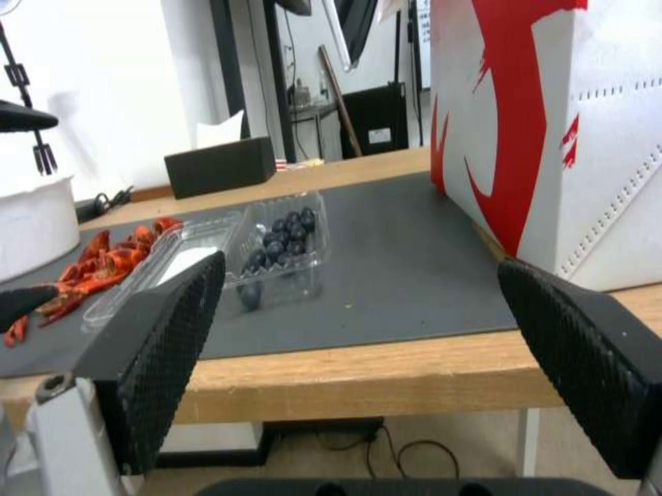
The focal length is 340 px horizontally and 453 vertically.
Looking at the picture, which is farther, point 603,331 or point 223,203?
point 223,203

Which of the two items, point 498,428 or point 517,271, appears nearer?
point 517,271

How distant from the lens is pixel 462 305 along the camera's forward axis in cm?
23.7

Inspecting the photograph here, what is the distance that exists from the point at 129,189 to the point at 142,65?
23.9 centimetres

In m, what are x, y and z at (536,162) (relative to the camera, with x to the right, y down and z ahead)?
(0.132, -0.042, 0.216)

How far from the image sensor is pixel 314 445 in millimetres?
1172

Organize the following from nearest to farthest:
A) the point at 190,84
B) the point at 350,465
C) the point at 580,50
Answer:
the point at 580,50, the point at 190,84, the point at 350,465

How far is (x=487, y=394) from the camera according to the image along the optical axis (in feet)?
0.62

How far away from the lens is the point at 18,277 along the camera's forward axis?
48.1 cm

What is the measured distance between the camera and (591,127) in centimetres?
18.8

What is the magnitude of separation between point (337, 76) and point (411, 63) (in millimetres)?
571

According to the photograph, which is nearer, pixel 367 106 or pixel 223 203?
pixel 223 203

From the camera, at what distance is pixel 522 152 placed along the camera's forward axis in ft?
0.76

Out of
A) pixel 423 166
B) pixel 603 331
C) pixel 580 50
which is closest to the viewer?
pixel 603 331

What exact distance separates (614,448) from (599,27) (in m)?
0.17

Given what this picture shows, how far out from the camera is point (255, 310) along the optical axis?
11.30 inches

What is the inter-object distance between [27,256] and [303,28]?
7.653ft

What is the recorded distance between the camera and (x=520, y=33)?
21.2 cm

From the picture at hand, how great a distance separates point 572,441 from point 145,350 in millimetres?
1298

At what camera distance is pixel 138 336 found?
8.0 cm

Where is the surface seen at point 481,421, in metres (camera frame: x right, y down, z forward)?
(0.509, 0.449, 1.145)

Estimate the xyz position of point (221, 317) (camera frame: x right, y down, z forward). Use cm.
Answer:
(-9.6, 4.5, 28.9)

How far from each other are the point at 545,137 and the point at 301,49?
2.54 meters
